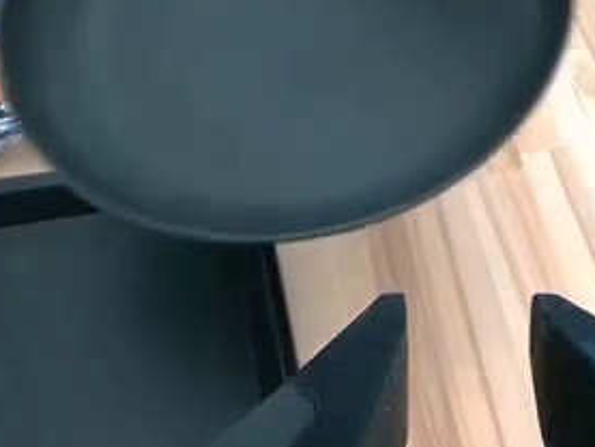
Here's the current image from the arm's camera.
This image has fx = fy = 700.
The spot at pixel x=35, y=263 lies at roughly 42.2 cm from the camera.
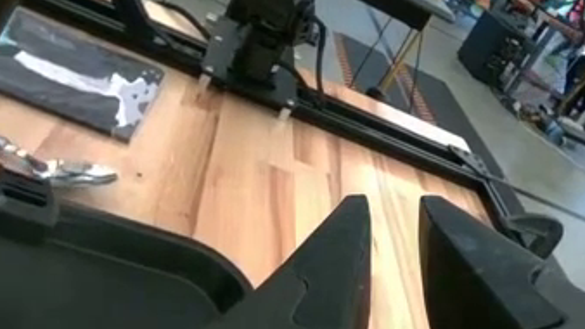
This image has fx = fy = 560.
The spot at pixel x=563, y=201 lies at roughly 345.3 cm from the camera.
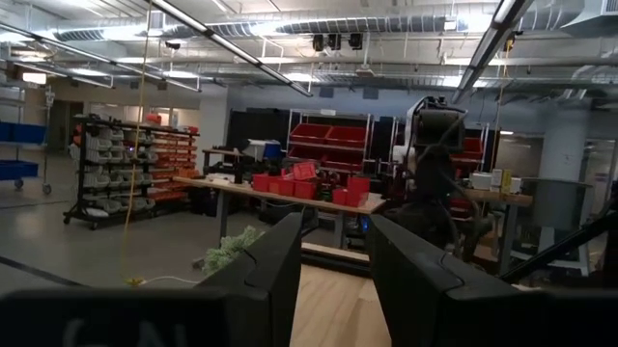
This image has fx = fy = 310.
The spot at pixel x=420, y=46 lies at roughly 403.4 cm from the camera.
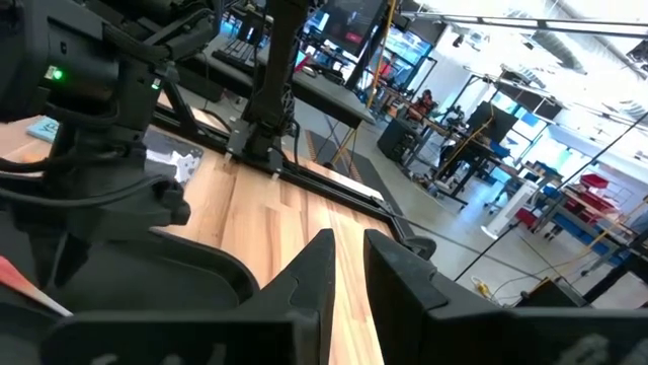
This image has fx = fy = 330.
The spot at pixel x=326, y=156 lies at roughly 342.1 cm from the camera.
